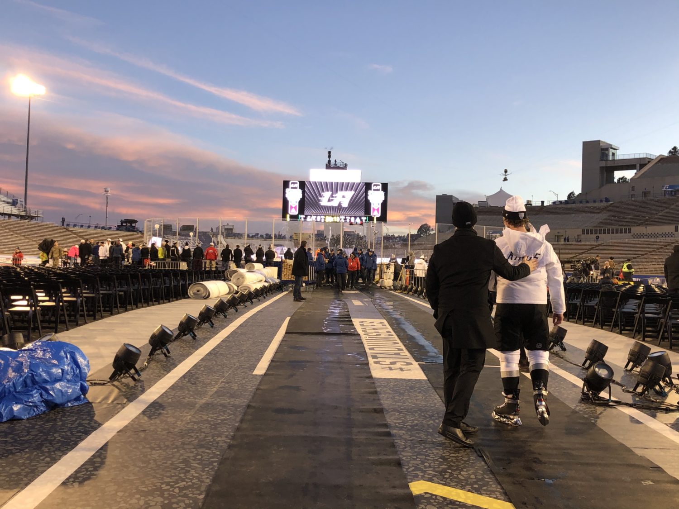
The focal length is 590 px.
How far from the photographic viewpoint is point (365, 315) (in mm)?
13992

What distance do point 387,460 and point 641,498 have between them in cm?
152

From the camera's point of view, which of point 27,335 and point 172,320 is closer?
point 27,335

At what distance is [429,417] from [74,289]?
859 centimetres

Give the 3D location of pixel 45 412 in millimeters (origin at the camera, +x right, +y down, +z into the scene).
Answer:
(-2481, 1331, 4957)

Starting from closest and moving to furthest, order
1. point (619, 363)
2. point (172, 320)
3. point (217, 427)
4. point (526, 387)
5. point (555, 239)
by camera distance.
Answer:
point (217, 427), point (526, 387), point (619, 363), point (172, 320), point (555, 239)

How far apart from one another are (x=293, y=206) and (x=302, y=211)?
71 cm

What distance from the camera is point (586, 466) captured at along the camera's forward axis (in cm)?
394

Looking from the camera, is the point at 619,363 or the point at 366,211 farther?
the point at 366,211

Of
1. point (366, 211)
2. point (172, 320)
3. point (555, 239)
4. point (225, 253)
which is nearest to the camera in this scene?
point (172, 320)

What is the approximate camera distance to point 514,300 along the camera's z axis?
495 cm

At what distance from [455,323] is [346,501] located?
1.65m

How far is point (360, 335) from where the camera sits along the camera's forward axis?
10227 mm

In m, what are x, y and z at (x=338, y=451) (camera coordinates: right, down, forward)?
(0.00, 1.37, 4.08)

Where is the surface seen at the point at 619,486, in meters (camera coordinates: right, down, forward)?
(1.71, 1.42, 3.60)

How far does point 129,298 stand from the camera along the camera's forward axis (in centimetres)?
1573

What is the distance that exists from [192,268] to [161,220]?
7629mm

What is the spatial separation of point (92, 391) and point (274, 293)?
1669 cm

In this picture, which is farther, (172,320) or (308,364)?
(172,320)

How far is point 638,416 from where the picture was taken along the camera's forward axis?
5.36 m

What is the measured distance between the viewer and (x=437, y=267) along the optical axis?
4562 mm

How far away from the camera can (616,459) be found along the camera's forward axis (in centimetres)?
411

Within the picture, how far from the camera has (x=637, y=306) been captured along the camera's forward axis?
1194 cm
